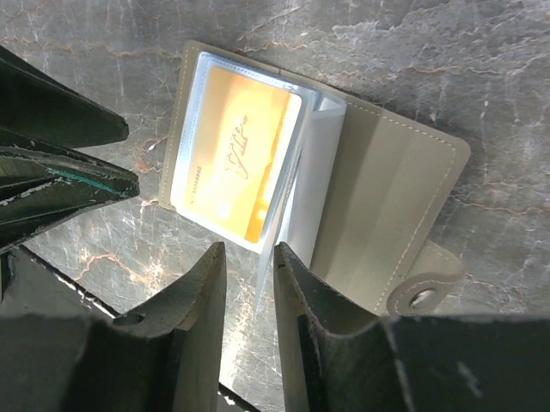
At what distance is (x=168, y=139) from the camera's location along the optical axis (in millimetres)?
228

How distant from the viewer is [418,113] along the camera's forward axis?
6.75 inches

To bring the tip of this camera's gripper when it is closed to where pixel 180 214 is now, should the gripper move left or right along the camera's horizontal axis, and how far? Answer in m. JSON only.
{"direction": "left", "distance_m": 0.053}

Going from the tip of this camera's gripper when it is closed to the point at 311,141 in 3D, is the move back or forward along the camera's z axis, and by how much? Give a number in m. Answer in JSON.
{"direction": "forward", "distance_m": 0.032}

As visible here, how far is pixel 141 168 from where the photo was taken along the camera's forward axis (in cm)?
25.0

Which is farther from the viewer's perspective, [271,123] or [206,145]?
[206,145]

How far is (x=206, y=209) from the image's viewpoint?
0.719ft

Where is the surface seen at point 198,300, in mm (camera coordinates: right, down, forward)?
(-18, 22, 86)

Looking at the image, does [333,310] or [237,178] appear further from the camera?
[237,178]

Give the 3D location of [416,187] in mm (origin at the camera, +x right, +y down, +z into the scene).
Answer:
(65, -9, 176)

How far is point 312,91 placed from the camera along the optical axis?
17.8 cm

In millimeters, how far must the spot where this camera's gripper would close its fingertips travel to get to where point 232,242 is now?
87

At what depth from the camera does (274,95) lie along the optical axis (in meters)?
0.182

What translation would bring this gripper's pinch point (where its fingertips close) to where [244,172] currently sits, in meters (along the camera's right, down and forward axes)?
(-0.006, -0.035, 0.052)

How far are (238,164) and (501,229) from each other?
12.9 centimetres

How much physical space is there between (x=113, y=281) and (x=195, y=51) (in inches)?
7.66

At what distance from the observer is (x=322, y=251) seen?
8.10 inches

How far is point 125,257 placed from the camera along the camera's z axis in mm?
282

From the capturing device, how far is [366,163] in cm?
18.2

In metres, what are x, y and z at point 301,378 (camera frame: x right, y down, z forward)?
(0.004, 0.029, 0.062)

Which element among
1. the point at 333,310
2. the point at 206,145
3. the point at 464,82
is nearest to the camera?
the point at 333,310

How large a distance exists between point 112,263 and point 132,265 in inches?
0.93

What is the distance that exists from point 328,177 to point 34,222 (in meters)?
0.140

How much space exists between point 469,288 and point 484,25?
0.382ft

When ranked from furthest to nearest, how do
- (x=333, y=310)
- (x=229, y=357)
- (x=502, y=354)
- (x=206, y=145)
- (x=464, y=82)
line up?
(x=229, y=357), (x=206, y=145), (x=464, y=82), (x=333, y=310), (x=502, y=354)

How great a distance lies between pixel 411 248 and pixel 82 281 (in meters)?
0.272

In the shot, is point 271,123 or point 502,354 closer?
point 502,354
